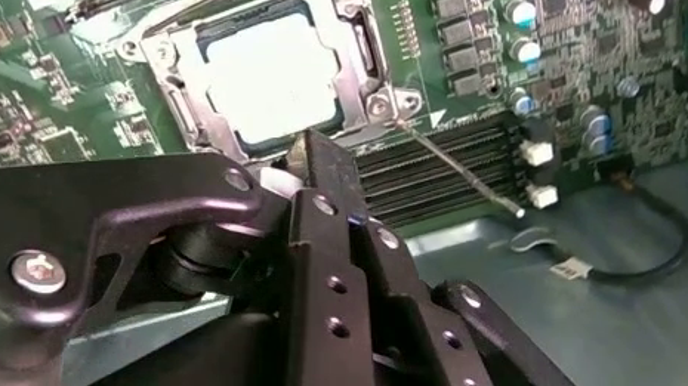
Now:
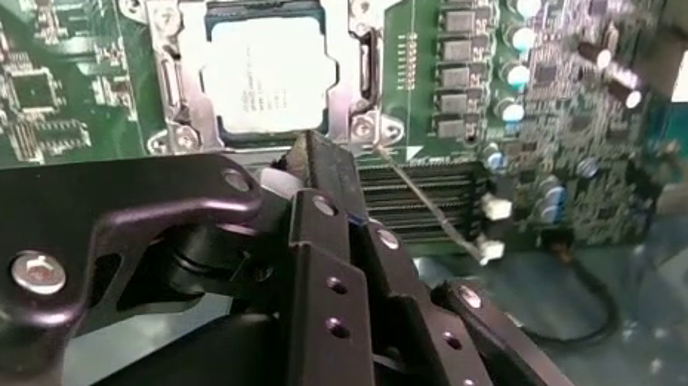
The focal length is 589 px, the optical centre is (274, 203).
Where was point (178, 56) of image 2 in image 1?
[182, 84]
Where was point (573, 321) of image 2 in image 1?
[650, 251]
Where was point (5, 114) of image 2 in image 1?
hidden
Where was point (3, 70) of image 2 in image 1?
[33, 138]
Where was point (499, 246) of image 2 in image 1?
[551, 190]
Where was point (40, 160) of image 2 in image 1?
hidden
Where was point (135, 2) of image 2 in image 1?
[131, 44]
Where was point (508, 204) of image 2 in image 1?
[548, 147]
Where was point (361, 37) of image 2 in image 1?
[352, 19]
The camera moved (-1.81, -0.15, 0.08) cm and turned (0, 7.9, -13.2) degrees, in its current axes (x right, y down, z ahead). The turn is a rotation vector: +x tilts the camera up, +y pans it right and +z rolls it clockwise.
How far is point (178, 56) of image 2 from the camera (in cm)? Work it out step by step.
Same point in image 1: (182, 84)
Lens distortion: small
Corrected for the turn = (182, 84) rotated by (0, -7.9, 13.2) degrees = (128, 53)
Shift in x = 128 - 178 = -50 px
Pixels from centre = 128 - 274 = -146 px
Depth = (focal length * move right - pixels from centre * move ahead) / shift = (589 * (-1.81) - (-146) * 0.08) / (-50) = (-1066.09 - (-11.68)) / (-50) = -1054.41 / (-50) = 21.1 cm
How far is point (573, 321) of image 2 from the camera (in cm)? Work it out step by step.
Same point in image 1: (650, 251)
Lens distortion: small
Corrected for the turn = (650, 251) rotated by (0, -7.9, 13.2) degrees = (526, 317)
Shift in x = 526 - 573 = -47 px
Pixels from centre = 526 - 274 = 252 px
Depth = (focal length * move right - pixels from centre * move ahead) / shift = (589 * (-1.81) - 252 * 0.08) / (-47) = (-1066.09 - 20.16) / (-47) = -1086.25 / (-47) = 23.1 cm
